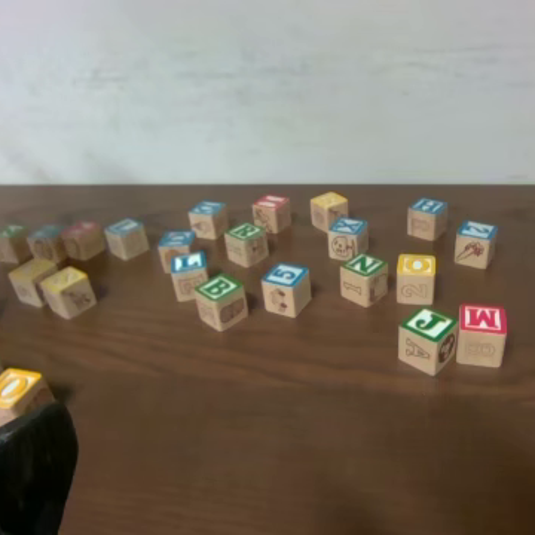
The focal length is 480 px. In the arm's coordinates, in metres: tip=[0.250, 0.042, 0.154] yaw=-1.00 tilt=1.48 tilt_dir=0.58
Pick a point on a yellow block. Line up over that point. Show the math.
Yellow block: pixel (8, 388)
Spot straight below the gripper: below the image
Gap right in the image ≈ -0.206 m
Gap up in the image ≈ 0.160 m
Image right, in the arm's axes = (cos(yaw), sin(yaw)) = (cos(-1.00), sin(-1.00)) = (0.540, -0.841)
Image up, in the arm's axes = (-sin(yaw), cos(yaw)) = (0.841, 0.540)
Move = gap right · image right + gap up · image up = -0.206 · (0.540, -0.841) + 0.160 · (0.841, 0.540) = (0.023, 0.260) m
Goal = tip + move = (0.250, 0.042) + (0.023, 0.260) = (0.273, 0.302) m
Distance to move = √(0.023² + 0.260²) = 0.261 m
Lined up to begin with (within 0.02 m)? 0.261 ≥ 0.02, so no
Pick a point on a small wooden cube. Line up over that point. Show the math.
Small wooden cube: pixel (427, 329)
Spot straight below the gripper: below the image
Gap right in the image ≈ 0.067 m
Gap up in the image ≈ 0.196 m
Image right, in the arm's axes = (cos(yaw), sin(yaw)) = (cos(-1.00), sin(-1.00)) = (0.540, -0.841)
Image up, in the arm's axes = (-sin(yaw), cos(yaw)) = (0.841, 0.540)
Move = gap right · image right + gap up · image up = 0.067 · (0.540, -0.841) + 0.196 · (0.841, 0.540) = (0.201, 0.049) m
Goal = tip + move = (0.250, 0.042) + (0.201, 0.049) = (0.451, 0.091) m
Distance to move = √(0.201² + 0.049²) = 0.207 m
Lined up to begin with (within 0.02 m)? 0.207 ≥ 0.02, so no
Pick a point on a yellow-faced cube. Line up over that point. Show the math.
Yellow-faced cube: pixel (418, 265)
Spot straight below the gripper: below the image
Gap right in the image ≈ 0.076 m
Gap up in the image ≈ 0.277 m
Image right, in the arm's axes = (cos(yaw), sin(yaw)) = (cos(-1.00), sin(-1.00)) = (0.540, -0.841)
Image up, in the arm's axes = (-sin(yaw), cos(yaw)) = (0.841, 0.540)
Move = gap right · image right + gap up · image up = 0.076 · (0.540, -0.841) + 0.277 · (0.841, 0.540) = (0.274, 0.086) m
Goal = tip + move = (0.250, 0.042) + (0.274, 0.086) = (0.524, 0.128) m
Distance to move = √(0.274² + 0.086²) = 0.287 m
Lined up to begin with (within 0.02 m)? 0.287 ≥ 0.02, so no
